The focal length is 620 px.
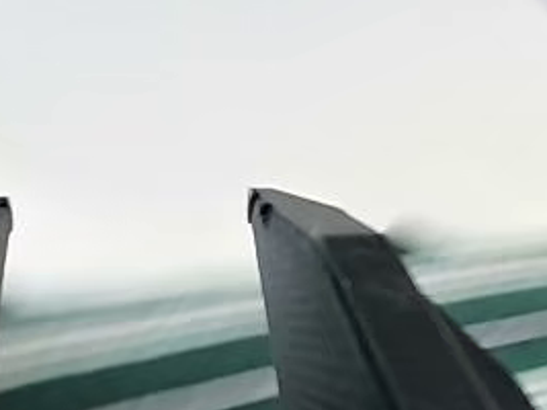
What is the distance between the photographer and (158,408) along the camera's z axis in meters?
0.160

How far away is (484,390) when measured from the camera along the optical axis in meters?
0.067

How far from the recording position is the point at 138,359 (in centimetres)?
16.3

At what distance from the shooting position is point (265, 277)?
10.0 cm

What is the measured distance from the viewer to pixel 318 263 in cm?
7.6
